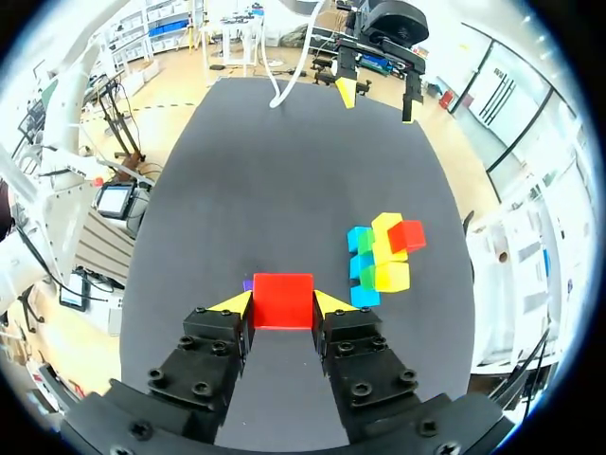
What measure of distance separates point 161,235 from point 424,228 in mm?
470

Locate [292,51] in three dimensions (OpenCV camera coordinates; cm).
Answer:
(3.1, -298.5, 260.6)

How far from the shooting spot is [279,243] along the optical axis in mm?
283

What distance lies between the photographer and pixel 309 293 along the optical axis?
3.85 inches

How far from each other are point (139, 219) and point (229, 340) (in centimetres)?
99.8

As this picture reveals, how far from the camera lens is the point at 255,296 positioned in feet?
0.318

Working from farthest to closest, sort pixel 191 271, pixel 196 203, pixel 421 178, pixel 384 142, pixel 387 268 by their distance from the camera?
pixel 384 142 → pixel 421 178 → pixel 196 203 → pixel 191 271 → pixel 387 268

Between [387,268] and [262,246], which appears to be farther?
[262,246]

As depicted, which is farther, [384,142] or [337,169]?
[384,142]

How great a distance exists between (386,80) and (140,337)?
165.91 inches

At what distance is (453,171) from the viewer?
175.7cm

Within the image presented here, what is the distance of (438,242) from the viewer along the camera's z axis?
328mm

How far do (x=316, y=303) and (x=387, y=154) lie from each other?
43.4cm

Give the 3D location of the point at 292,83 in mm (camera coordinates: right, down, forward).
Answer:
(3, -237, 289)

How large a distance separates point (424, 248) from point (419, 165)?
23.3 centimetres

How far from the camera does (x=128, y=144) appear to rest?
4.011 feet

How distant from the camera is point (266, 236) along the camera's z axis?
28.5cm

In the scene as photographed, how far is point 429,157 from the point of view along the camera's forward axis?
448mm

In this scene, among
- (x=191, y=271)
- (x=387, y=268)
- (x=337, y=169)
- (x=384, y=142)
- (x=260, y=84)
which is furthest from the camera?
(x=260, y=84)

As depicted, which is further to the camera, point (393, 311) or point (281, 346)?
point (393, 311)

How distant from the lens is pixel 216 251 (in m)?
0.264

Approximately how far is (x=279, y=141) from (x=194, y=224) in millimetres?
223

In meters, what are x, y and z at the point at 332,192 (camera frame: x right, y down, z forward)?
(0.073, -0.047, 0.336)
